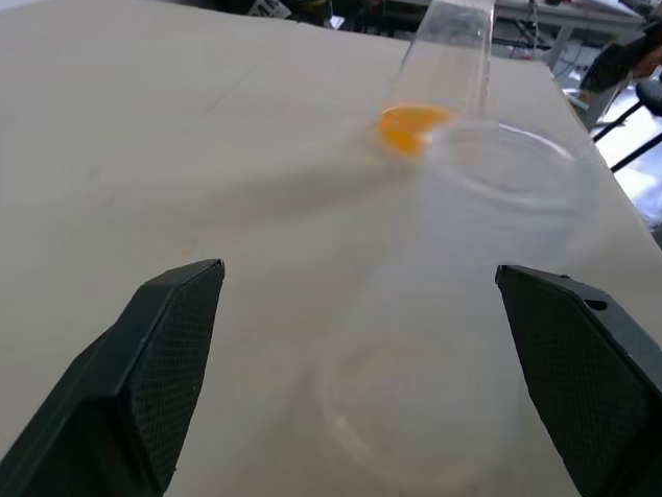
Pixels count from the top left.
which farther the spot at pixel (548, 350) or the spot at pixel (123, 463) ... The spot at pixel (548, 350).
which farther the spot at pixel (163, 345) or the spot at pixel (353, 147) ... The spot at pixel (353, 147).
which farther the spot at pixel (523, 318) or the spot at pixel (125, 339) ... The spot at pixel (523, 318).
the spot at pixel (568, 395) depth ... 7.3 cm.
